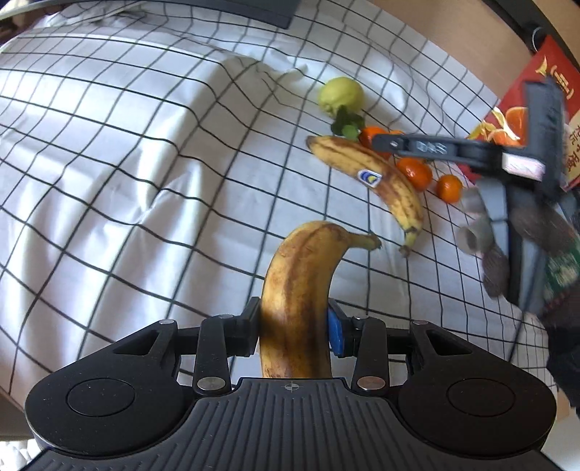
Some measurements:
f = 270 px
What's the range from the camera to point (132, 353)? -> Looking through the camera, point (132, 353) is about 7.2 cm away.
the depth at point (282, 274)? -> The scene depth at point (282, 274) is 12.7 cm.
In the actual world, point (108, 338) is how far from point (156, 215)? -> Straight-line distance, point (108, 338) to point (156, 215): 9.1 cm.
